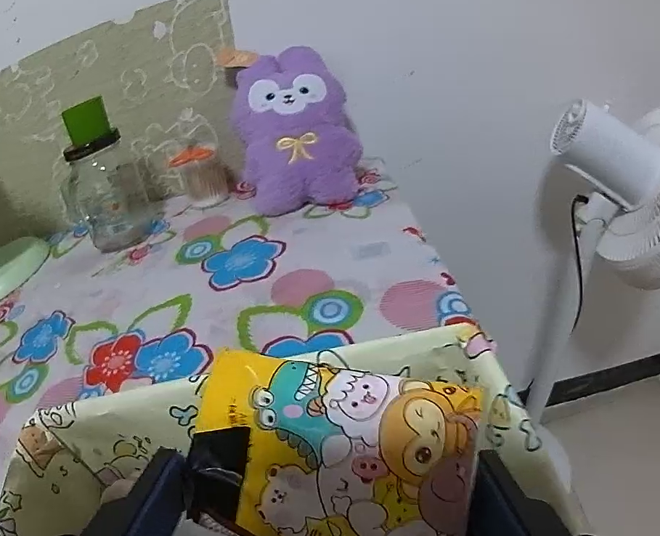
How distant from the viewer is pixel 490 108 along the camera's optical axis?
620 mm

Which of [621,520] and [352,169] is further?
[621,520]

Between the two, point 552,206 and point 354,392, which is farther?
point 552,206

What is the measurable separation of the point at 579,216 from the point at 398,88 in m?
0.31

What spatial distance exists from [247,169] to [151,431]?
0.40 m

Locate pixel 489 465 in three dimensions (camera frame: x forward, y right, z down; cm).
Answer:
(9.1, 3.7, 4.4)

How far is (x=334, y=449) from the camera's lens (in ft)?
0.31

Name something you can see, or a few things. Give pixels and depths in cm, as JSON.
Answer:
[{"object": "yellow cartoon pouch", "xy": [351, 460], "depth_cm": 9.3}, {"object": "open yellow-green storage box", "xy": [96, 423], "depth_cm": 15.8}, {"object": "white fan", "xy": [641, 191], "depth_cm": 49.0}]

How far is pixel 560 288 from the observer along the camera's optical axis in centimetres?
81.5

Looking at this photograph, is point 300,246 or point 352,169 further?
point 352,169

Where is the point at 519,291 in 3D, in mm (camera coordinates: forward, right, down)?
(805, 363, 36)

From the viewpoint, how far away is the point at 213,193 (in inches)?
22.26

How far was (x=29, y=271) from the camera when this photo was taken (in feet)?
1.69

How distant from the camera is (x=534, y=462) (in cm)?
11.6

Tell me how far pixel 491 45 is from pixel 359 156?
0.936 feet

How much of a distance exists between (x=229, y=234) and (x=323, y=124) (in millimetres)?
164

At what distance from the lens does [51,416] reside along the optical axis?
153 mm

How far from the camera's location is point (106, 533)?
0.07 m
